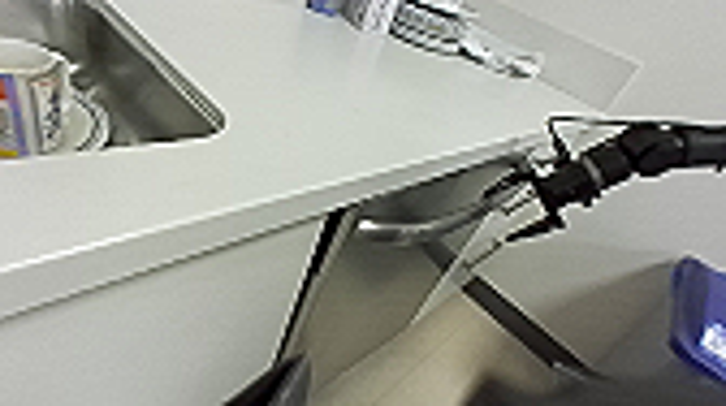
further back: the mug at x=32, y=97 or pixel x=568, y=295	Pixel x=568, y=295.
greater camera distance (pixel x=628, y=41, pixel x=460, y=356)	Pixel x=460, y=356.
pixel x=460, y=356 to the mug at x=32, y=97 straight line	1.400 meters.
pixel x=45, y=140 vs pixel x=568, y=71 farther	Pixel x=568, y=71.
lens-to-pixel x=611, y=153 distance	0.616 meters.
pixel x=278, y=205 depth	0.361 meters.
